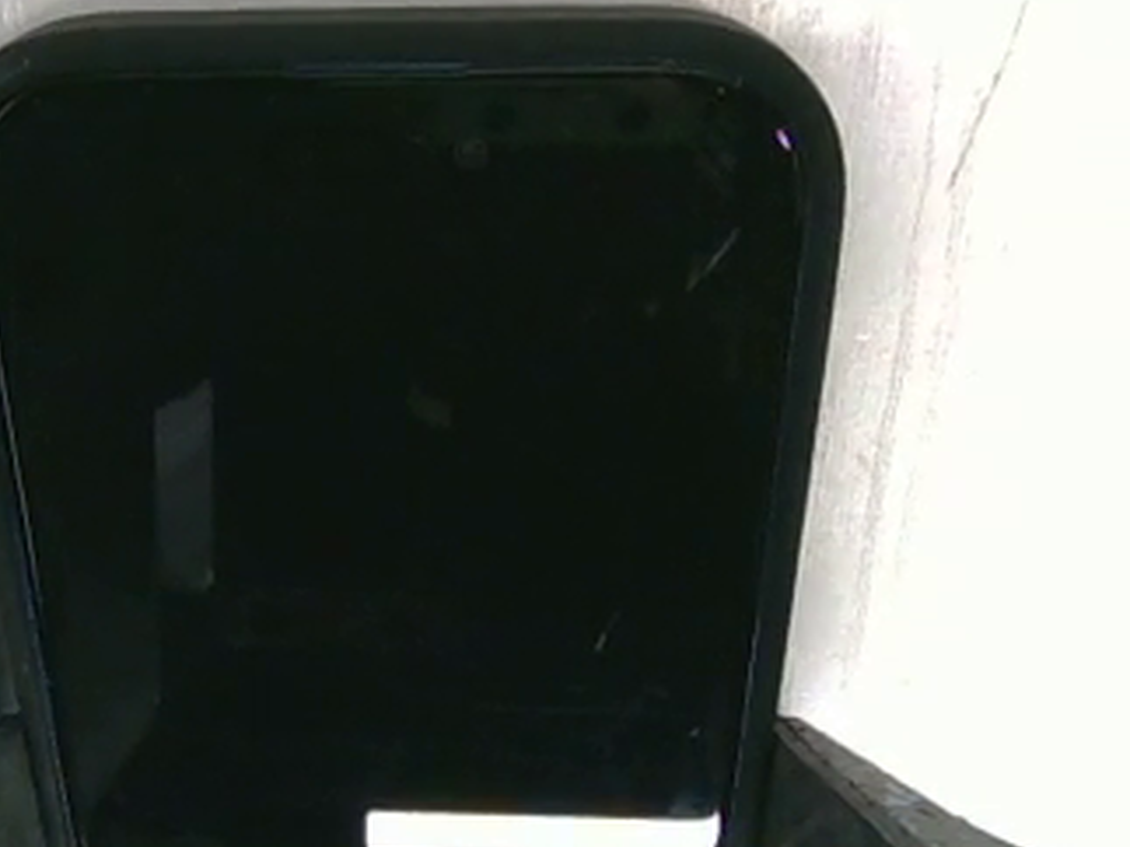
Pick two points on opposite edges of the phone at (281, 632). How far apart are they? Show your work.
Actual size ≈ 7.3 cm
Opposite edges: (4, 636), (784, 626)
Apparent size = sqrt((784 - 4)^2 + (636 - 626)^2) = 780 px
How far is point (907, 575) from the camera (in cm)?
13.2
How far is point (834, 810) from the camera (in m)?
0.12
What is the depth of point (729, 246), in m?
0.11
